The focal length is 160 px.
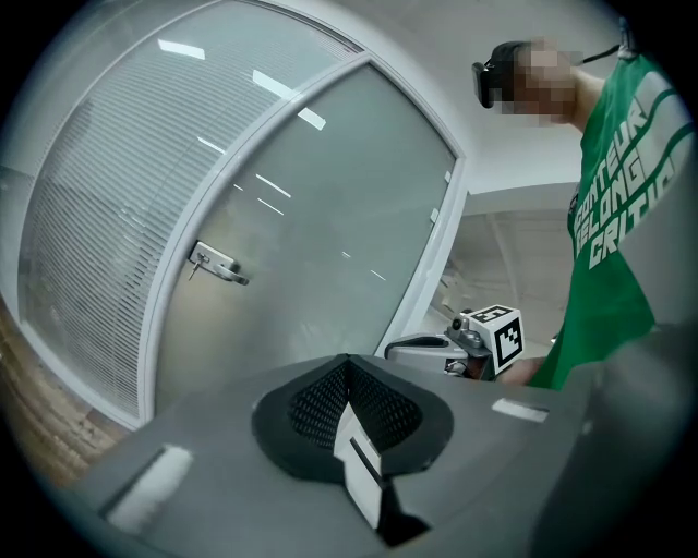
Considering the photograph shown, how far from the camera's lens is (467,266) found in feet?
12.642

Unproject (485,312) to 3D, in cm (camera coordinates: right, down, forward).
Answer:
(21.0, 5.6, 20.9)

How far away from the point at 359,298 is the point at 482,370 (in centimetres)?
55.1

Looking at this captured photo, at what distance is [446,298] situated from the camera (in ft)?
11.567

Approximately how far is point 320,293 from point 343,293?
9.5 centimetres

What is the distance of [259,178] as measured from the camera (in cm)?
46.7

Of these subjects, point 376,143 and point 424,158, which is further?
point 424,158

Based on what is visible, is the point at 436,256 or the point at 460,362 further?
the point at 436,256

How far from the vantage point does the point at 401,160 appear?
70.4cm

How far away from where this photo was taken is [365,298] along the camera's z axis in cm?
71.1

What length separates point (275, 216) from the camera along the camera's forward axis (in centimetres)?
51.3

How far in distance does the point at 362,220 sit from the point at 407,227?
0.254 m

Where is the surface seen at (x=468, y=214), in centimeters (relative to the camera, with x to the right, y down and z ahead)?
(95.8, -50.1, 111.5)

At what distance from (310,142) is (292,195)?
23.2 centimetres

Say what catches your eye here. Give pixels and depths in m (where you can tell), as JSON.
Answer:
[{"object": "metal handle", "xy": [218, 268], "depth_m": 0.443}, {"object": "frosted glass door", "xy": [326, 229]}]

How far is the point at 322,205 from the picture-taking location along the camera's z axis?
1.887 feet

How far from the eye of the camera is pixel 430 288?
2.691ft

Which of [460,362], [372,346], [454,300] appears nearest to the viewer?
[460,362]
